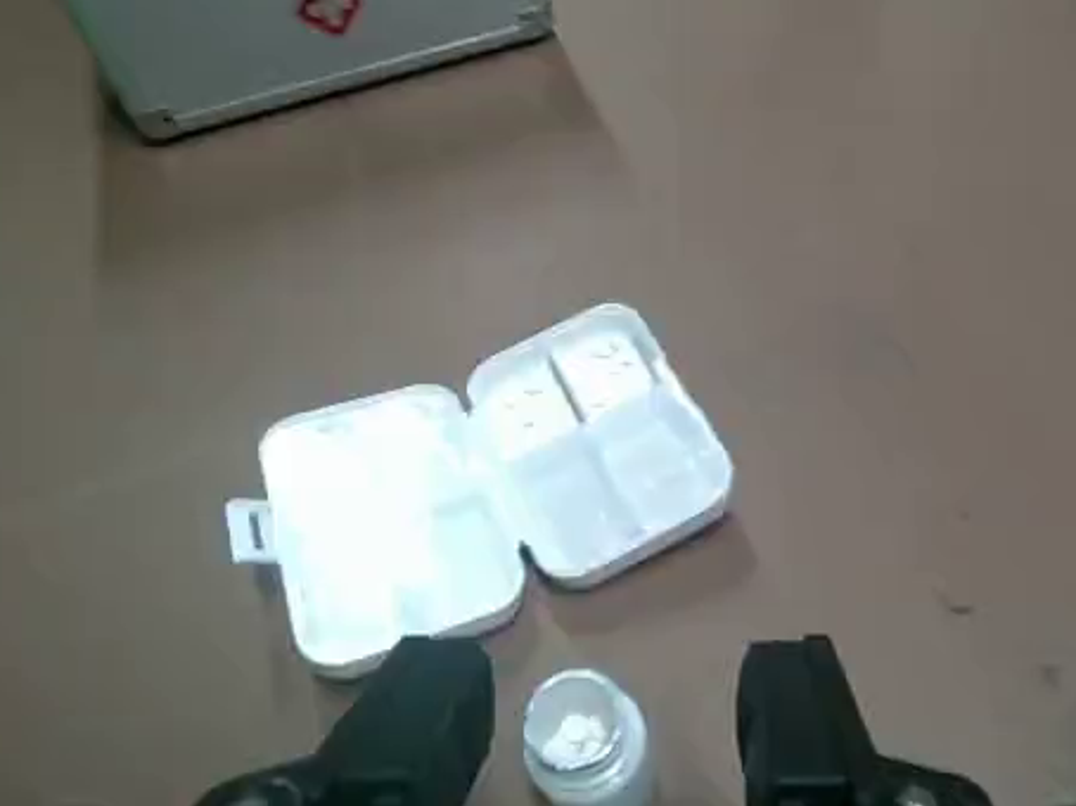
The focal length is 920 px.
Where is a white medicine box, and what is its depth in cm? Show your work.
Pixel: (411, 494)
Endpoints: (277, 563), (701, 412)
Size in the image = sqrt((701 - 277)^2 + (563 - 412)^2) = 450 px
Actual size: about 15.3 cm
Distance = focal length * actual size / size in the image = 920 * 15.3 / 450 = 31.3 cm
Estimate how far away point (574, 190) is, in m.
0.466
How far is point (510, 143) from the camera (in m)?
0.497
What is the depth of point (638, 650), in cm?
30.3
